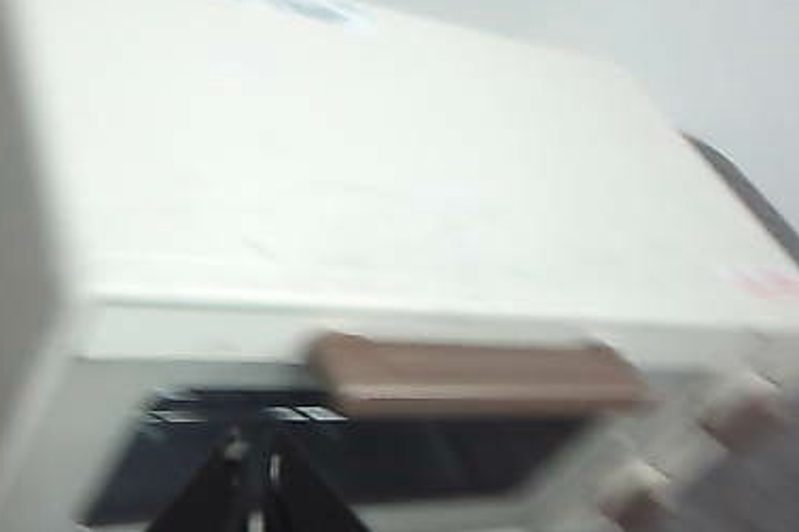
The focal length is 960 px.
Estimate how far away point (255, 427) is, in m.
0.344
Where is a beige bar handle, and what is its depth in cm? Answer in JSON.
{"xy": [376, 378], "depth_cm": 29.3}
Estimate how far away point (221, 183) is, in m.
0.312
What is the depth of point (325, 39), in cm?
42.3
